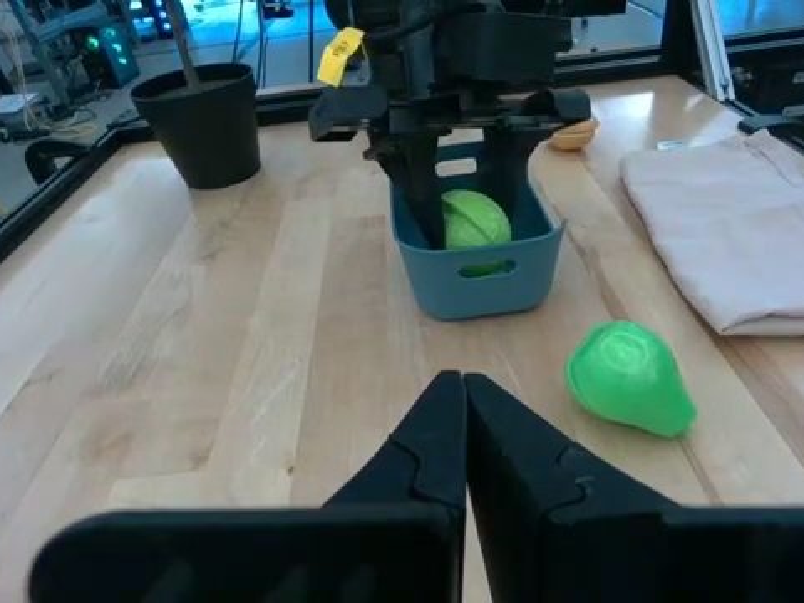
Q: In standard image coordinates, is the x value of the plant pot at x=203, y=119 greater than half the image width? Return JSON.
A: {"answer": "no"}
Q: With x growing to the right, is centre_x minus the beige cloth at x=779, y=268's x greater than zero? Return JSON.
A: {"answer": "no"}
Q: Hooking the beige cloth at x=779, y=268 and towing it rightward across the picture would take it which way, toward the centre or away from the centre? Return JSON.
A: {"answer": "away from the centre"}
